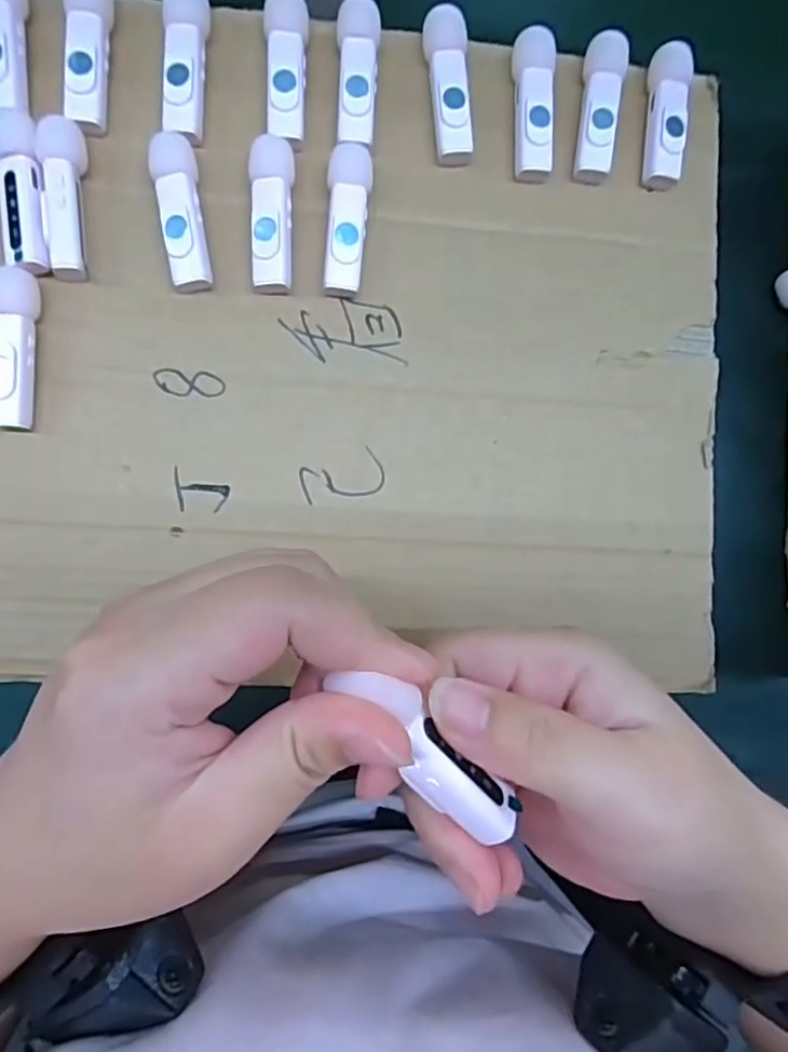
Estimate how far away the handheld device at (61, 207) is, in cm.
27.2
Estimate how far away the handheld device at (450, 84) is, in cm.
29.0
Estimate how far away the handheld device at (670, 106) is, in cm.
30.1
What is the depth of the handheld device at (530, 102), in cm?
29.4
